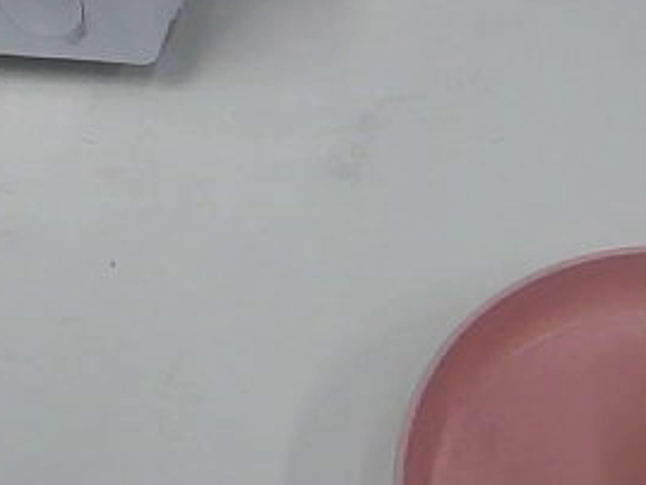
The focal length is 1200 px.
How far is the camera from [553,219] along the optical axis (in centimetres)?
48.5

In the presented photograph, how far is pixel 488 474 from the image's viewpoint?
0.39 m

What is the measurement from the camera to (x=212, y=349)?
0.44m

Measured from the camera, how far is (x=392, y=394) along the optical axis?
42.5cm

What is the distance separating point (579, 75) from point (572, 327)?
161 mm

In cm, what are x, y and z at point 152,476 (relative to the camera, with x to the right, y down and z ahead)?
(-5.8, 7.9, 40.3)

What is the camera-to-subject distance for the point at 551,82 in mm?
544

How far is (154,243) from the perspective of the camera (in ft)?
1.57

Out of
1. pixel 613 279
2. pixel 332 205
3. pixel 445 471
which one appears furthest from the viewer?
pixel 332 205

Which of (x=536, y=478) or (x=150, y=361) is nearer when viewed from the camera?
(x=536, y=478)

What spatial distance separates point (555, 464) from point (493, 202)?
13.1cm

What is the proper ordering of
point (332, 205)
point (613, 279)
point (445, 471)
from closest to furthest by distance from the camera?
point (445, 471), point (613, 279), point (332, 205)

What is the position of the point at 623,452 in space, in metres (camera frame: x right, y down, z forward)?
(0.102, 0.071, 0.401)

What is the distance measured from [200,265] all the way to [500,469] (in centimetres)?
14.6

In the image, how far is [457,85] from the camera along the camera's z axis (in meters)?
0.54

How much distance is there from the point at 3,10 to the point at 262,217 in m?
0.14

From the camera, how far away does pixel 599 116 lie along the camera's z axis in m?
0.53

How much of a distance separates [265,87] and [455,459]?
0.711 feet

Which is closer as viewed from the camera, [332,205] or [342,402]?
[342,402]

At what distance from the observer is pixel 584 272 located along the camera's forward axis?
42.8 cm

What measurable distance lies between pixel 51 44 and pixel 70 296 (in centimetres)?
12.7

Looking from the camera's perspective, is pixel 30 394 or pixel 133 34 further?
pixel 133 34

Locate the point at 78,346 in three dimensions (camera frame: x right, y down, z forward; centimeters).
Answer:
(-9.0, 3.9, 44.3)
